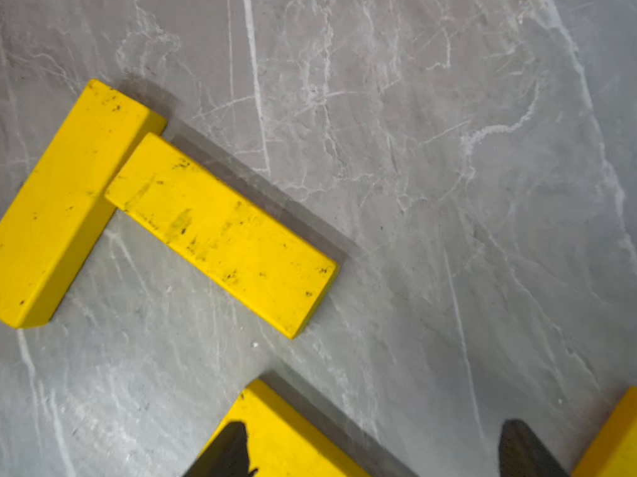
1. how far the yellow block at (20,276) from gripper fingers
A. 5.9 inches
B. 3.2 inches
A.
